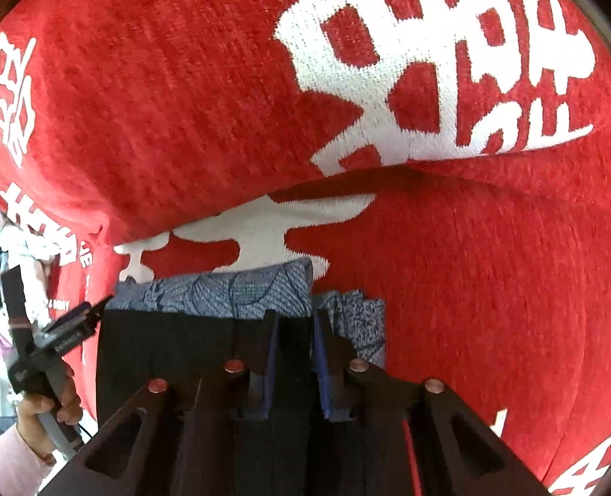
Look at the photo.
<question>Looking at this photo, what's the depth of the red sofa cover seen at (x=484, y=283), in mm? A rough figure will do. Format: JSON</question>
<answer>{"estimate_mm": 135}</answer>
<question>Let me know the depth of the spot at pixel (x=467, y=303). Report lengths in mm. A rough figure will do. Format: JSON</question>
<answer>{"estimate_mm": 137}</answer>
<question>Say how much deeper the spot at pixel (x=163, y=307) sits than the blue-grey patterned waistband seen at (x=227, y=291). Report lengths in mm. A rough figure will do. Format: JSON</question>
<answer>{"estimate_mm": 22}</answer>
<question>Let me know the depth of the folded black pants seen at (x=170, y=344). Report lengths in mm. A rough figure will do. Format: JSON</question>
<answer>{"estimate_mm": 150}</answer>
<question>Looking at this photo, what's the depth of the spot at pixel (x=304, y=358), in mm? A rough figure will do. Format: JSON</question>
<answer>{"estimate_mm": 113}</answer>
